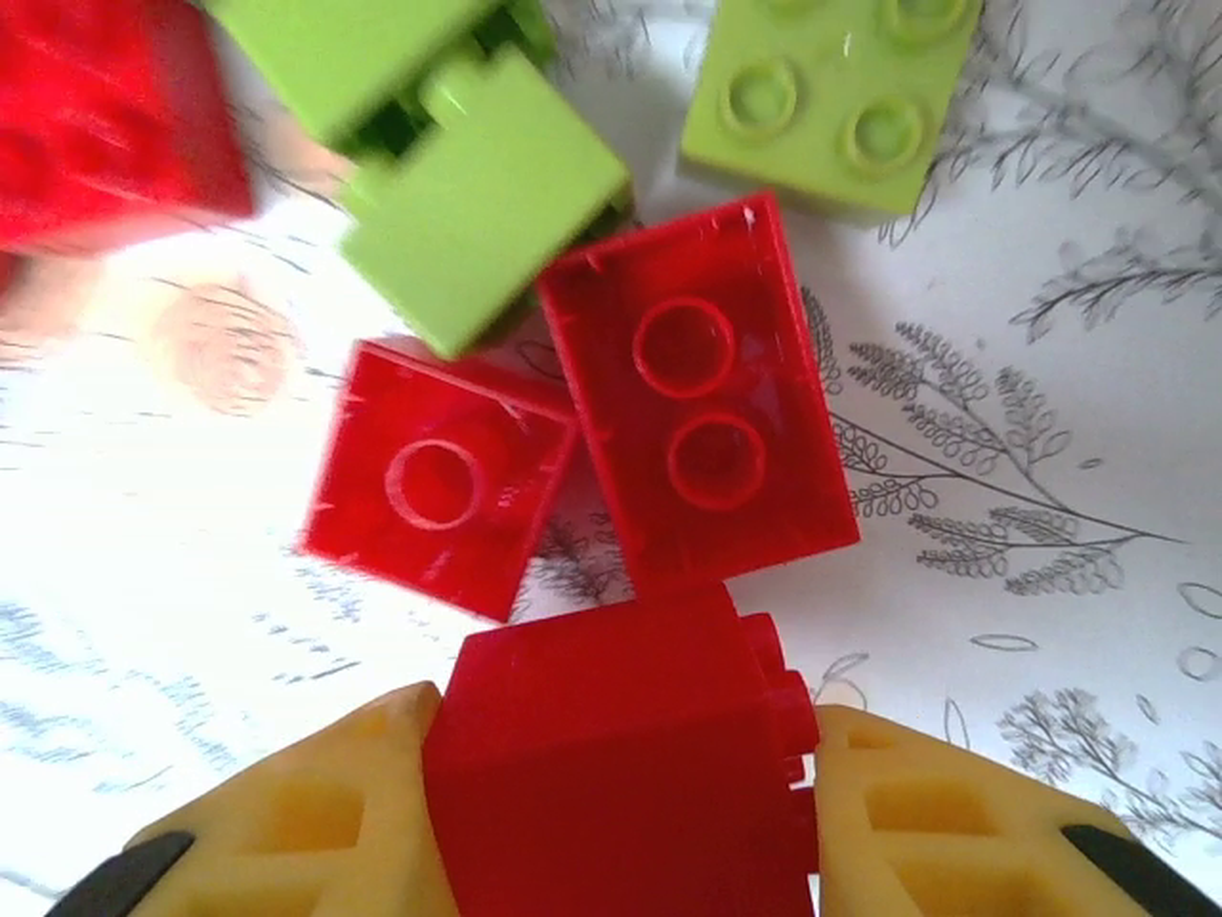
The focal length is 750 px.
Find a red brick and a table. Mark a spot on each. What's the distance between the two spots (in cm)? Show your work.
Red brick: at (621, 753), depth: about 7.3 cm
Table: at (1070, 629), depth: about 12.6 cm
Difference across the image: about 7.7 cm
Depth difference = 12.6 - 7.3 = 5.3 cm
Straight-line distance = sqrt(difference across the image^2 + depth difference^2) = sqrt(7.7^2 + 5.3^2) = 9.3 cm
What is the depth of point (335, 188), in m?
0.117
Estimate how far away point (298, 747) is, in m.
0.077
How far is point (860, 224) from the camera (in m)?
0.111
